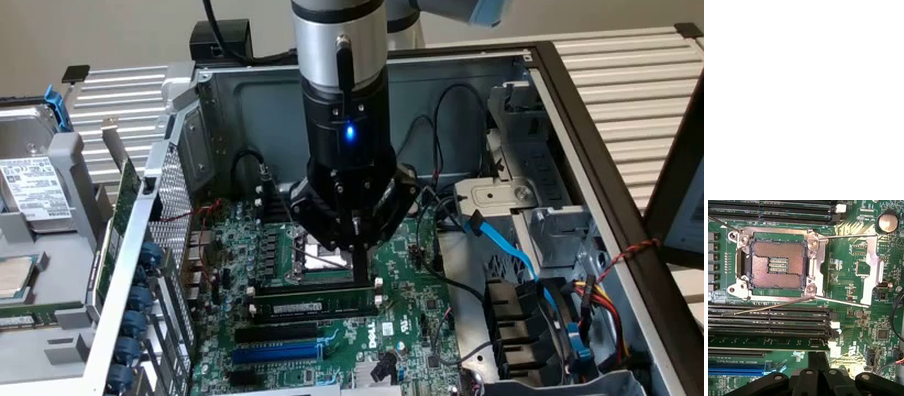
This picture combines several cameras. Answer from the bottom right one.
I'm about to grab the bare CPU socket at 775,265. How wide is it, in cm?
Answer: ~5.8cm
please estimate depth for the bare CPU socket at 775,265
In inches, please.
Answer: ~7.8in
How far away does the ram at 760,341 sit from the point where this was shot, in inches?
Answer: ~7.5in
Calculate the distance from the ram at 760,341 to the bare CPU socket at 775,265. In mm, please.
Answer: ~80mm
